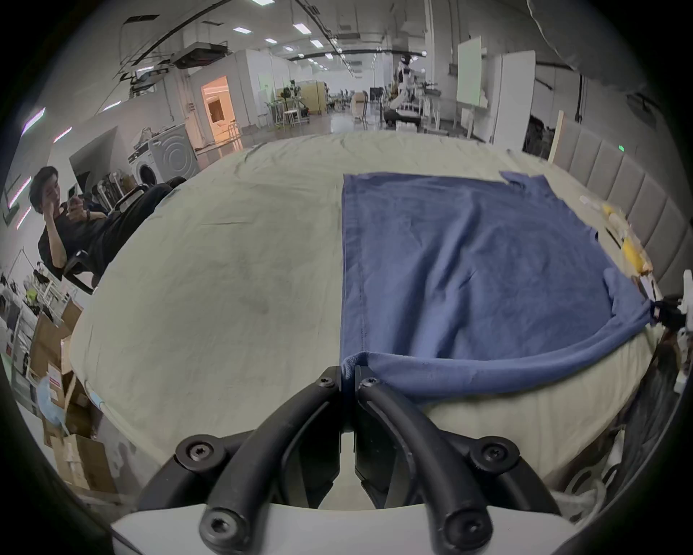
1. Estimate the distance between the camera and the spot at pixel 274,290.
Approximately 22.1 centimeters
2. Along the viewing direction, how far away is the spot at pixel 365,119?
Approximately 390.4 centimeters
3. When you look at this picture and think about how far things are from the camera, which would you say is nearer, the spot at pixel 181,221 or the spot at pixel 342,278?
The spot at pixel 342,278
